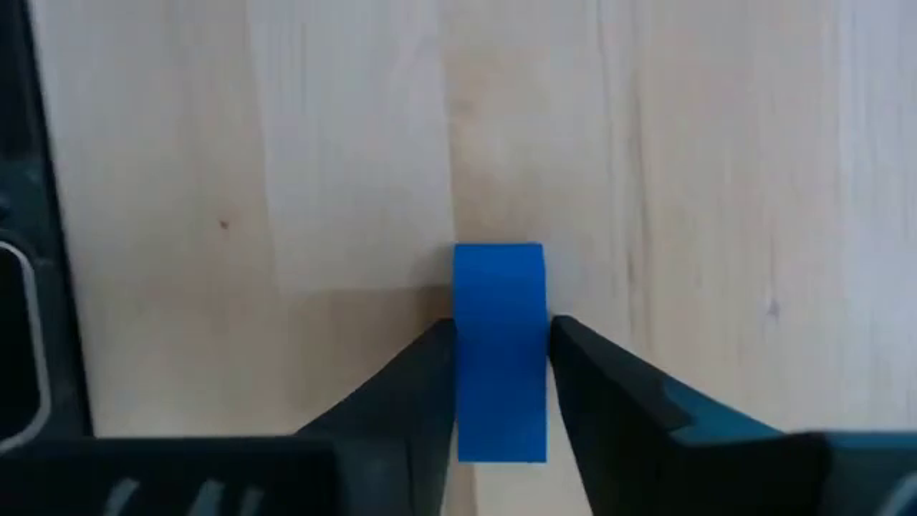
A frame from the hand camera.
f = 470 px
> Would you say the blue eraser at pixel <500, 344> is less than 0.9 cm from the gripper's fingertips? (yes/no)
no
